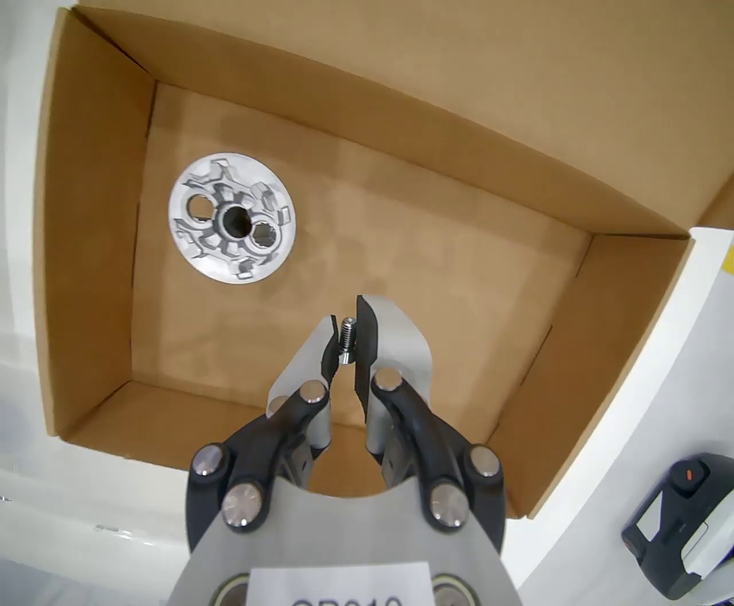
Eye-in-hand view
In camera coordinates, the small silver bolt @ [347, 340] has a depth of 12.1 centimeters.
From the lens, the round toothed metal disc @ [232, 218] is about 12.5 centimeters away.
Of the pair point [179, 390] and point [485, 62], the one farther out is point [179, 390].
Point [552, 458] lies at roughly 18.7 centimeters from the camera.
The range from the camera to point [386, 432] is 8.7 centimeters.
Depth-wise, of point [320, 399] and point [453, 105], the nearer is point [320, 399].
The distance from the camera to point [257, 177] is 12.1 centimeters.
